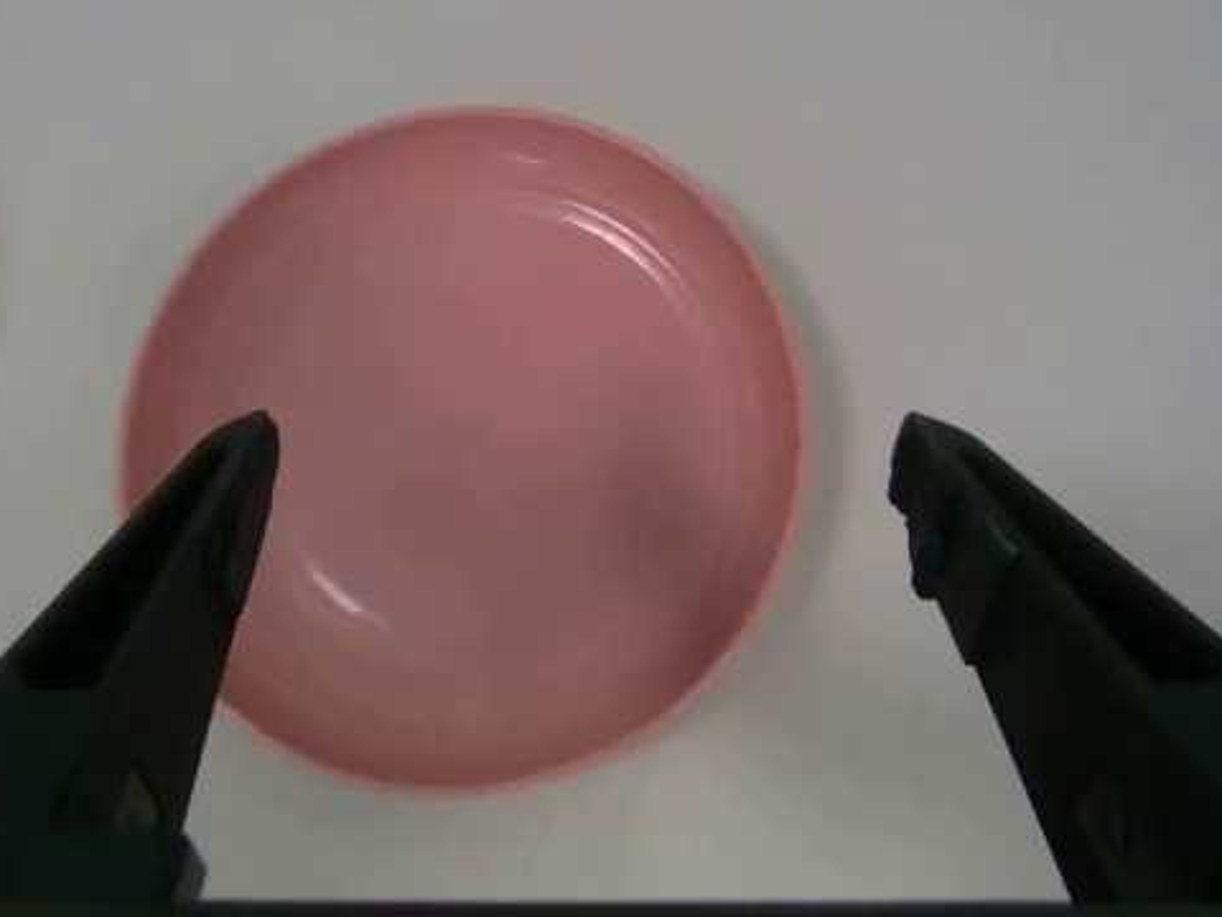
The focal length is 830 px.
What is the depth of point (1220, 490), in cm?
18.9
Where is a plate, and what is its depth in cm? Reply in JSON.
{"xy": [462, 447], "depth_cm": 22.3}
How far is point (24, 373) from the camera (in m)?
0.247
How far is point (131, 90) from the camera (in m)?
0.260
